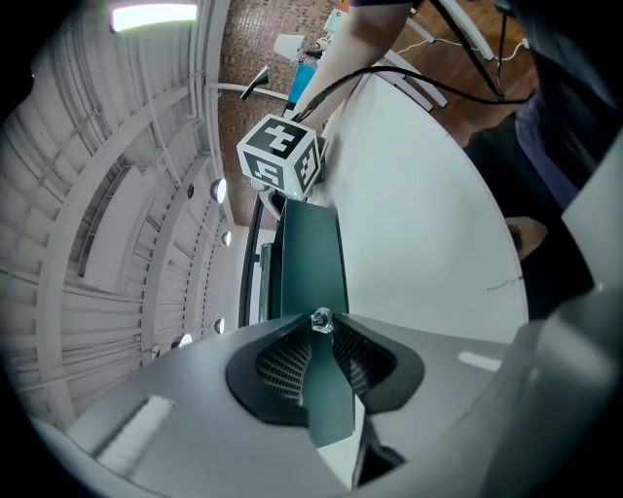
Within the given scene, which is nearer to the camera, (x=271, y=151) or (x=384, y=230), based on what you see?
(x=384, y=230)

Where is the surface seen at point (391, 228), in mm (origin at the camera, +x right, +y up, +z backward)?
(52, 13, -90)

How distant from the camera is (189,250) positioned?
304.0 centimetres

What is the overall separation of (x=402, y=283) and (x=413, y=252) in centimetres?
1.9

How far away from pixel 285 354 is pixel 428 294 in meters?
0.087

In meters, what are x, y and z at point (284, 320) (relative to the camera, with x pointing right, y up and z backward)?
(-0.020, -0.053, -0.099)

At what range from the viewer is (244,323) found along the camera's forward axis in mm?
882

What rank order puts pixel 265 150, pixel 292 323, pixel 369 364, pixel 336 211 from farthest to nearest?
pixel 336 211 → pixel 265 150 → pixel 292 323 → pixel 369 364

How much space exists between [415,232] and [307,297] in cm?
10.2

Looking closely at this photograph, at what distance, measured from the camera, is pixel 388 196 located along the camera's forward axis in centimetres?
9.4

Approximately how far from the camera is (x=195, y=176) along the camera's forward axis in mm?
2560

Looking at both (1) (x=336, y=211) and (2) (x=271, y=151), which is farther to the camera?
(1) (x=336, y=211)

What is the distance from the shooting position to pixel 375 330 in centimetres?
7.8

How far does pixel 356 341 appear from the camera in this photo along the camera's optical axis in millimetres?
81

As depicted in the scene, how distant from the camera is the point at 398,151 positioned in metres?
0.085

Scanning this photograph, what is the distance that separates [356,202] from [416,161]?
0.065 meters

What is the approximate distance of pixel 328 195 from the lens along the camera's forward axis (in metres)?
0.201

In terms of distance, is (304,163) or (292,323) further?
(304,163)

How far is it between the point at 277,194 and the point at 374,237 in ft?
0.659

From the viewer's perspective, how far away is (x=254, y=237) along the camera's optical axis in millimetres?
1121

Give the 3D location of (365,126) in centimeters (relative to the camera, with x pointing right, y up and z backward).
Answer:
(5.5, 12.8, -12.4)

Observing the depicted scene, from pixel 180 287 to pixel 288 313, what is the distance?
408.3cm

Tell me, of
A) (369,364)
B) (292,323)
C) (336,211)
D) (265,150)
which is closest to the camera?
(369,364)
